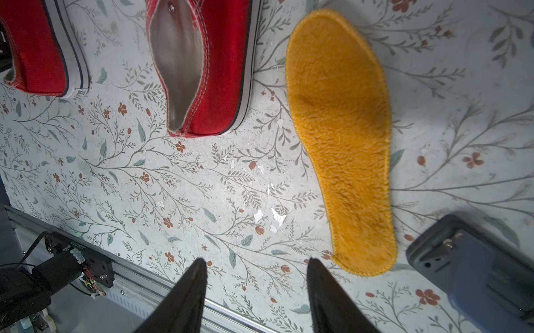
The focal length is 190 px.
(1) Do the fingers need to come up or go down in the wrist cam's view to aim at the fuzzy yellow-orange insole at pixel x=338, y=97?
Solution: Up.
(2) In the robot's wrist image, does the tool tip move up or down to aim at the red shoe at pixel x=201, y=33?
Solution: Up.
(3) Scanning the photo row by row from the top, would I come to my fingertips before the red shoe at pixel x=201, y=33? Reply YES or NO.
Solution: NO.
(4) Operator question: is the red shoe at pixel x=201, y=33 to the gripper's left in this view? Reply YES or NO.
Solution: YES.
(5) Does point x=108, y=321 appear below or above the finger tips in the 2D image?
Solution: Below.
